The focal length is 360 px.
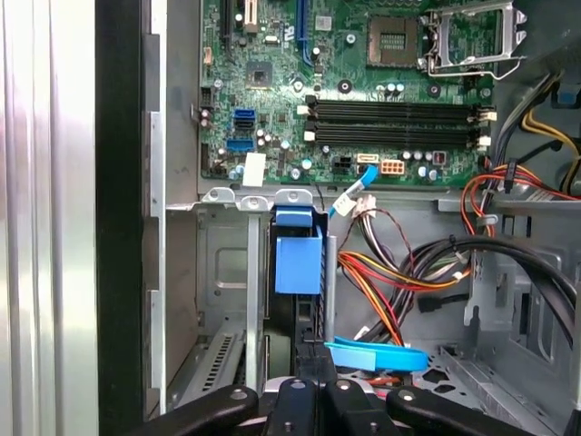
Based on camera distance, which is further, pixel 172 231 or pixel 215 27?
pixel 215 27

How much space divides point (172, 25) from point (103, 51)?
0.368 ft

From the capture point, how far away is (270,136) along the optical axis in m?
0.302

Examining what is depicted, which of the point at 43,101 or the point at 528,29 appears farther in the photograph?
the point at 43,101

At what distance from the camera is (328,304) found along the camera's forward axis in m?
0.180

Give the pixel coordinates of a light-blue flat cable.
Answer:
(378, 355)

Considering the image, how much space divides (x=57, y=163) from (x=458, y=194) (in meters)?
0.360

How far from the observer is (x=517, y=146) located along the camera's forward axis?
0.316 m

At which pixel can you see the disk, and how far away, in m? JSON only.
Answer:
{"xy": [298, 263], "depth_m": 0.168}

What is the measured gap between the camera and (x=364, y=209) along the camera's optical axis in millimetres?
306

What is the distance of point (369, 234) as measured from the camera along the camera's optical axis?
0.972 ft

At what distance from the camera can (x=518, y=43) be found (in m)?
0.275

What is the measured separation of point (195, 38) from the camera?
0.948 feet

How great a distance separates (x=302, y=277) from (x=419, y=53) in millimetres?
238

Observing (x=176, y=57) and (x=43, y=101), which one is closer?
(x=176, y=57)

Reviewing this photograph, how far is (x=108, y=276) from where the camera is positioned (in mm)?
151

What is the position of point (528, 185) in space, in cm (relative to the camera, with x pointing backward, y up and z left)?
(-26.8, 2.8, -18.0)

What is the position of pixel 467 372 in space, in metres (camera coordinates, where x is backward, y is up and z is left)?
(-0.272, -0.115, -0.135)

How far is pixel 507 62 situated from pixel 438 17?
67 millimetres
